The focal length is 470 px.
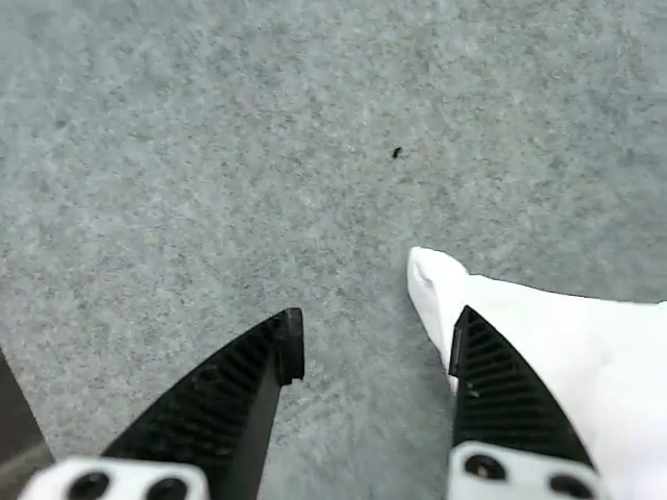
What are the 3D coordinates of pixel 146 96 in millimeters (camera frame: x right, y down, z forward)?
(-91, -77, 247)

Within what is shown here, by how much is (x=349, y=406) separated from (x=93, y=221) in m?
0.16

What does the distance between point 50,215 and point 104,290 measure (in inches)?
1.98

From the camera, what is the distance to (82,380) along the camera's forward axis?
0.761 ft

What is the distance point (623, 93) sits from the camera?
0.780ft

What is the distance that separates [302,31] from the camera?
249 millimetres

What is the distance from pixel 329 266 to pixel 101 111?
0.14 m

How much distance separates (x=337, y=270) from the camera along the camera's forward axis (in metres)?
0.23

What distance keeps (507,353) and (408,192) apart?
134 millimetres

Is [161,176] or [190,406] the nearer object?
[190,406]

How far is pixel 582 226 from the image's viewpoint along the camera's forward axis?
229 millimetres

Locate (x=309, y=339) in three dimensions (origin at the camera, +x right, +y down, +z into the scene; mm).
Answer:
(-6, 44, 225)

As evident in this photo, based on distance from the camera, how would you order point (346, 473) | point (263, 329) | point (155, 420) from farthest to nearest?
point (346, 473) > point (263, 329) > point (155, 420)

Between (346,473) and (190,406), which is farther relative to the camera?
(346,473)

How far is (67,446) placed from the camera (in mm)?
231

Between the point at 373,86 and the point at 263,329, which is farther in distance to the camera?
the point at 373,86

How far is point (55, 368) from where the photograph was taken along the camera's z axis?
0.23 meters

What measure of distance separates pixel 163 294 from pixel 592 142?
225mm

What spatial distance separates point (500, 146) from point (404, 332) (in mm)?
103

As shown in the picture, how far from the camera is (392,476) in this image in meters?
0.22

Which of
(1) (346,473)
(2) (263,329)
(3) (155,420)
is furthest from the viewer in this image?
(1) (346,473)

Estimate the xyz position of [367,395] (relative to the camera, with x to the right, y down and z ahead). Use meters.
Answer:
(0.021, 0.069, 0.220)

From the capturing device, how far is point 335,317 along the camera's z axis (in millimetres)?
226
